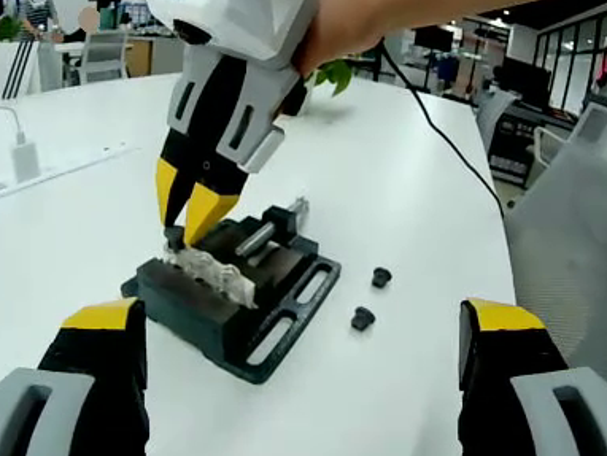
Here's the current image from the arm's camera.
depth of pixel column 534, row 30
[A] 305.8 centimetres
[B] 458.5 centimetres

[B] 458.5 centimetres

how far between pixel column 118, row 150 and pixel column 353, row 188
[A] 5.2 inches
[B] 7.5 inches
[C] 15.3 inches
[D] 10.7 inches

[C] 15.3 inches

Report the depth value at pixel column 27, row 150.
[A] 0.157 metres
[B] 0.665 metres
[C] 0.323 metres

[C] 0.323 metres

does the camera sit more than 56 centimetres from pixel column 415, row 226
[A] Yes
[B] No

[B] No

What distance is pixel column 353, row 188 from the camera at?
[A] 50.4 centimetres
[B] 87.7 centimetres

[A] 50.4 centimetres

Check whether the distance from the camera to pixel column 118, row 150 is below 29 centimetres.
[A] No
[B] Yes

[A] No

